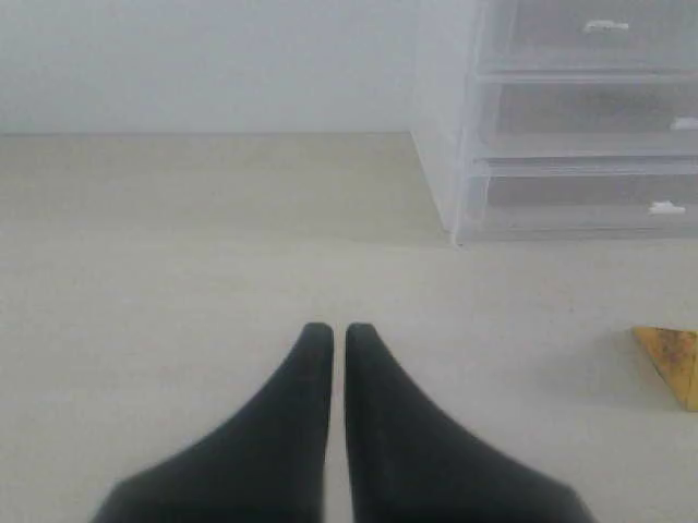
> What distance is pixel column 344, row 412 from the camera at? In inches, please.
3.0 inches
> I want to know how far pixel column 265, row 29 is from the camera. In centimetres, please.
60.5 centimetres
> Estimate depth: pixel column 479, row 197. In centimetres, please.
44.5 centimetres
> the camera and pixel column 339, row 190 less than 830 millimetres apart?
yep
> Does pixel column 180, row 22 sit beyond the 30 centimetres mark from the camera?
yep
